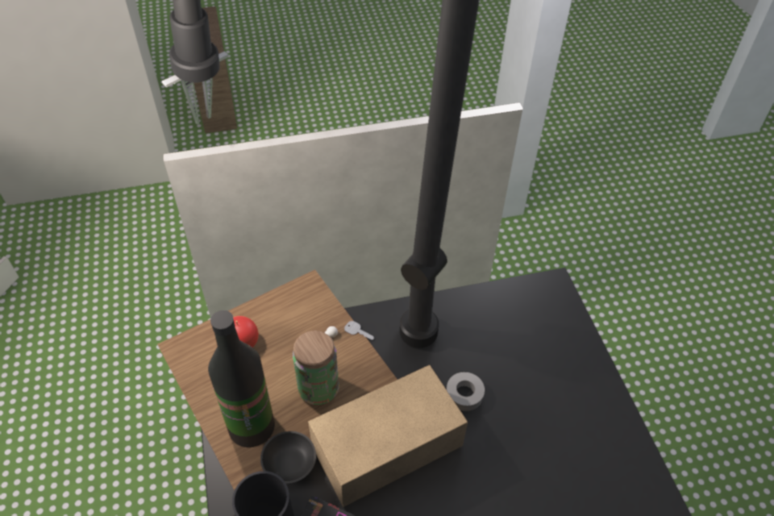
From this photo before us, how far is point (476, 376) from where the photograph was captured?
4.056 ft

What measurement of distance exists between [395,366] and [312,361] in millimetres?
198

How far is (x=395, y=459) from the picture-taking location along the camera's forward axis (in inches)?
42.27

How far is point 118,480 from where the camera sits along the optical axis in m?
1.93

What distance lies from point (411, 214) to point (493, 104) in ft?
4.71

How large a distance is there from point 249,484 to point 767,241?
2.14 metres

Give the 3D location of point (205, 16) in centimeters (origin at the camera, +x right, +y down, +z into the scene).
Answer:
(-27.4, -36.5, 110.3)

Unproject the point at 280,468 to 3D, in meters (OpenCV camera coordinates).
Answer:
(-0.167, 0.329, 1.141)

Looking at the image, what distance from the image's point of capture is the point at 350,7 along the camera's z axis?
342.8cm

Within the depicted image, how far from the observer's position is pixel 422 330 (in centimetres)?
127.5

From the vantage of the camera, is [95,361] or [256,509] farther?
[95,361]

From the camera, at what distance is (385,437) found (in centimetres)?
109.3

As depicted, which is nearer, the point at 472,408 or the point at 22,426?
the point at 472,408

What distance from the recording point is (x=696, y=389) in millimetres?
2134

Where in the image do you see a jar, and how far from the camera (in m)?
(316, 367), 1.126 m

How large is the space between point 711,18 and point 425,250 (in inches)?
115.58

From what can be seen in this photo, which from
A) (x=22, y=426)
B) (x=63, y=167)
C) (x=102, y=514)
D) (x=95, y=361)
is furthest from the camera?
(x=63, y=167)

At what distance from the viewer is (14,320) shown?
2260 mm
